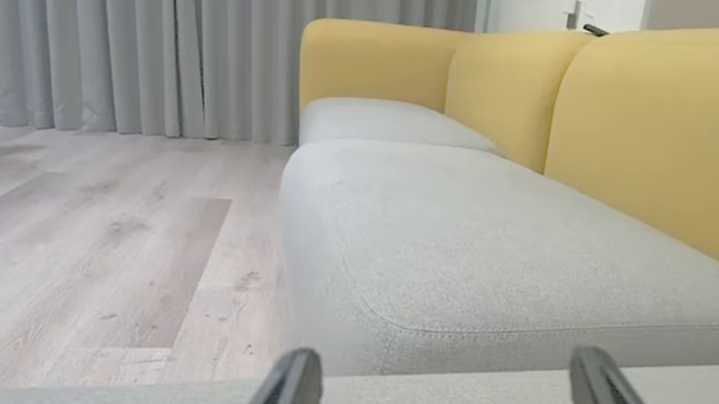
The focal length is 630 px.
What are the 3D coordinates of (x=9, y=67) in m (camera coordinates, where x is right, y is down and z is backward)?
(-1.730, -0.648, -3.504)

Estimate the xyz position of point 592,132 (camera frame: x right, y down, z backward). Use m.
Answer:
(0.529, -0.158, -1.414)

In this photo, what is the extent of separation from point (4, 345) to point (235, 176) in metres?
1.61

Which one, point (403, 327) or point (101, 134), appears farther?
point (101, 134)

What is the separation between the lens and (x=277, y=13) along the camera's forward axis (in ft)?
11.79

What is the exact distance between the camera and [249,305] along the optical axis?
1.43m

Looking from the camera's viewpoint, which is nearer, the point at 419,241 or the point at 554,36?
the point at 419,241

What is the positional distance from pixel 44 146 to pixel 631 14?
8.315ft

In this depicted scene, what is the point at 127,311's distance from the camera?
136.9 centimetres

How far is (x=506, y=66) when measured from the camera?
2.02m

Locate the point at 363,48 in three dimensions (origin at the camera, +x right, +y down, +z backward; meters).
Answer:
(0.030, -0.640, -2.845)

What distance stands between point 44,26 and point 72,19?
0.464 feet

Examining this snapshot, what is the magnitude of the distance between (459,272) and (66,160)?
100.91 inches

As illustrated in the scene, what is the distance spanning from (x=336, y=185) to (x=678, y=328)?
626 mm

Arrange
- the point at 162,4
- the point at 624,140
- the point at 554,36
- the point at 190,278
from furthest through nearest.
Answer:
the point at 162,4, the point at 554,36, the point at 190,278, the point at 624,140

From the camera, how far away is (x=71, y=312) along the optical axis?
1.35 metres

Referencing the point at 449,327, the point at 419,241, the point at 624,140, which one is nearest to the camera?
the point at 449,327

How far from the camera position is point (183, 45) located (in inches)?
140.89

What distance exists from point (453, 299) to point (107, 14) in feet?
10.94

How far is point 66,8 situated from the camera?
11.430ft

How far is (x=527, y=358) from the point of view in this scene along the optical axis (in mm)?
592

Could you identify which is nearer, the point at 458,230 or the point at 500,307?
the point at 500,307

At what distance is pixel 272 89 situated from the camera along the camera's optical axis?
3.67 m
